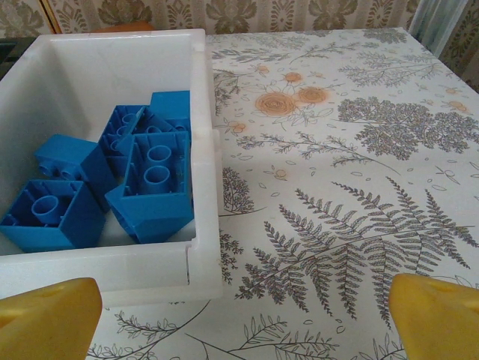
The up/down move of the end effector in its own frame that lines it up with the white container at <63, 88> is 4.2 cm up.
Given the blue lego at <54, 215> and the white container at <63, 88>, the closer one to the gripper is the blue lego.
